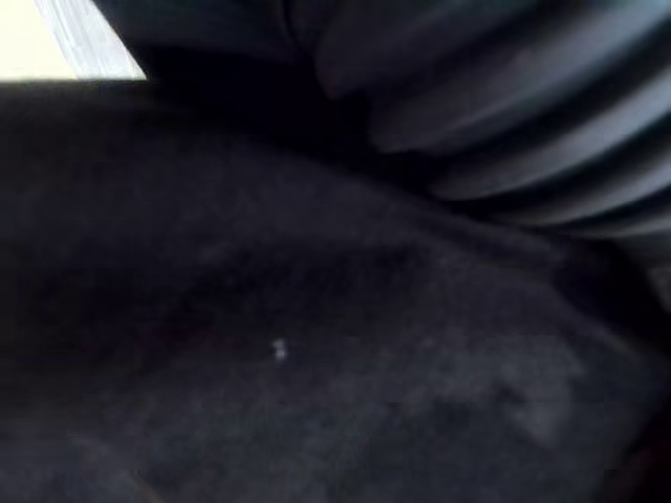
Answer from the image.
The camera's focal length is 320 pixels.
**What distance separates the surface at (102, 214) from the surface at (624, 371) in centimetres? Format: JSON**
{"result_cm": 14.2}

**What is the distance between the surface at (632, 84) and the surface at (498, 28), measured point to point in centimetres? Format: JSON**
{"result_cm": 5.0}

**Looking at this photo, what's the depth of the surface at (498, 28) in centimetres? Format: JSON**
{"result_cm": 7.3}

